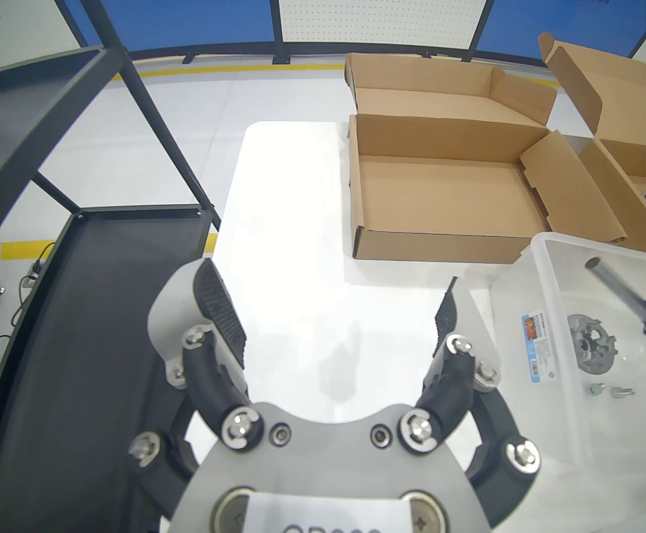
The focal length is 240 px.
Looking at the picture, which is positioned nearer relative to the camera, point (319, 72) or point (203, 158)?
point (203, 158)

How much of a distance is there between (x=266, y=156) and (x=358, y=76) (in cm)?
28.3

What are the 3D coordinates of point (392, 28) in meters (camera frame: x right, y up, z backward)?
(0.536, 1.768, -1.661)

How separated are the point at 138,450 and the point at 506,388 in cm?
31.1

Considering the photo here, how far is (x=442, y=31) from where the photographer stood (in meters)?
1.652

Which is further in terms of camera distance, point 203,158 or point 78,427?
point 203,158

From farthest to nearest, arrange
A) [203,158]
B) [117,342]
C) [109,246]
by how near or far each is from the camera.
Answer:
[203,158], [109,246], [117,342]

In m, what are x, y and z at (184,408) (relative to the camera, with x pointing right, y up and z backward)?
(-0.046, -0.048, -0.080)

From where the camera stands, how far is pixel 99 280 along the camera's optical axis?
494 mm

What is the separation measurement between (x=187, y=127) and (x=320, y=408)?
1.616 metres

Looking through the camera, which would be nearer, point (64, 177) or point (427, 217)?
point (427, 217)

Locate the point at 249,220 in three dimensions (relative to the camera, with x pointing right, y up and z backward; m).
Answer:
(-0.098, 0.067, -0.338)

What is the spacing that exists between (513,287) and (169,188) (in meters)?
1.307

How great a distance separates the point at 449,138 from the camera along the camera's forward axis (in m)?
0.375

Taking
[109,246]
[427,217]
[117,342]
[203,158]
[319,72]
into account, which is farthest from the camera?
[319,72]

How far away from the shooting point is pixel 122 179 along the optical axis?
45.31 inches

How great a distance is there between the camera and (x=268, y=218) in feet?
1.117

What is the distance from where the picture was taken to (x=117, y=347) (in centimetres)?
42.2

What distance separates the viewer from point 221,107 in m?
1.424

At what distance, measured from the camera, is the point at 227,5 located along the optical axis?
154.4cm

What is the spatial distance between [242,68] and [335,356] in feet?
7.155

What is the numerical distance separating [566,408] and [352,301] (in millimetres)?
202

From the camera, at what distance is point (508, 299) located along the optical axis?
25.7 centimetres
